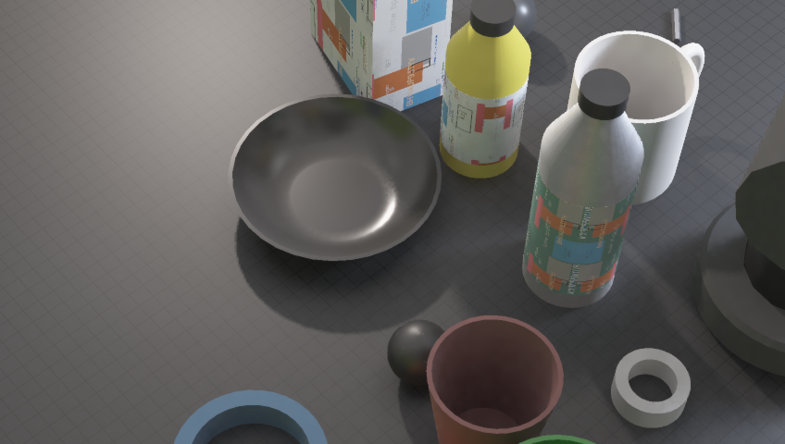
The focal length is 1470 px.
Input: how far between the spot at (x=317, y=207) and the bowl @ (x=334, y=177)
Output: About 1.2 in
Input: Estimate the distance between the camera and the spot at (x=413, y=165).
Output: About 41.7 in
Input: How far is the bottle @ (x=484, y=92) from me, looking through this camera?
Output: About 39.3 in
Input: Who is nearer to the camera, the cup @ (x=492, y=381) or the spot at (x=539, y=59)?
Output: The cup @ (x=492, y=381)
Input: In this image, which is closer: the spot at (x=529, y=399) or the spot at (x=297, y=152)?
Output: The spot at (x=529, y=399)
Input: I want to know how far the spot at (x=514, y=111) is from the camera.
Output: About 40.3 in
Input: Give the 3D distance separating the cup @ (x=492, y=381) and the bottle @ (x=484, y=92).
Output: About 7.9 in
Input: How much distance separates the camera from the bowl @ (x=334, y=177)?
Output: About 41.9 in
